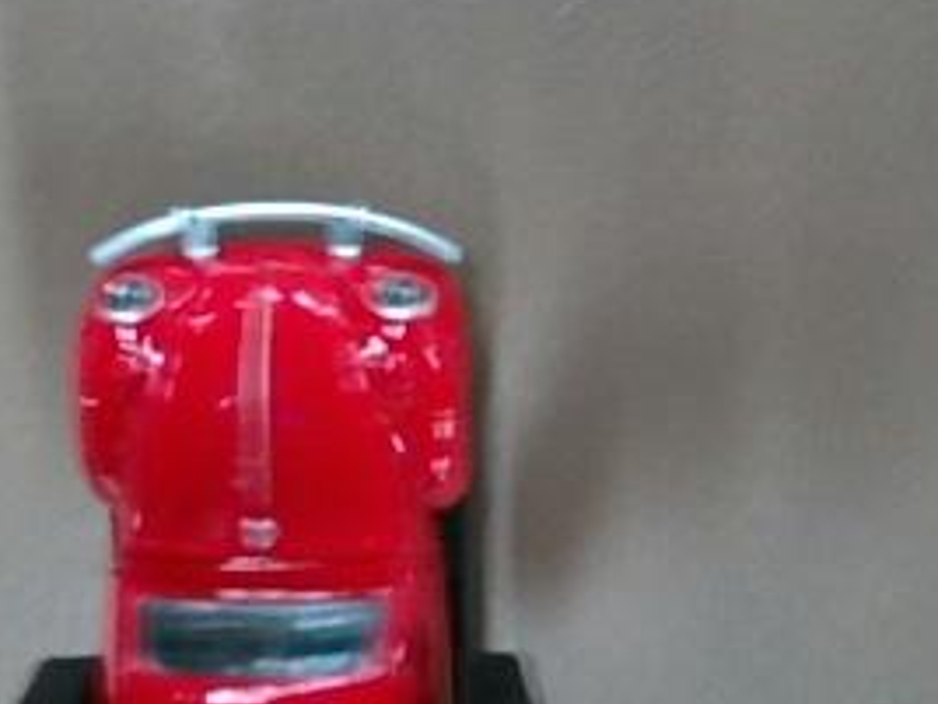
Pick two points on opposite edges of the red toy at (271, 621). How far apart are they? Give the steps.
True span ≈ 3.6 cm
Edge pixels: (110, 621), (449, 621)
Span in the image = 449 - 110 = 339 px
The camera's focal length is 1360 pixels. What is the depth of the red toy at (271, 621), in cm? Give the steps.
Depth = focal length · true span / span in the image = 1360 · 3.6 / 339 = 14.4 cm
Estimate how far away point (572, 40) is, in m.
0.155
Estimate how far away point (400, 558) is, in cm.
14.2
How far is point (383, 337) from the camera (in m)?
0.141
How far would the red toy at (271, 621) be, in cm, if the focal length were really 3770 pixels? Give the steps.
Depth = focal length · true span / span in the image = 3770 · 3.6 / 339 = 40.0 cm
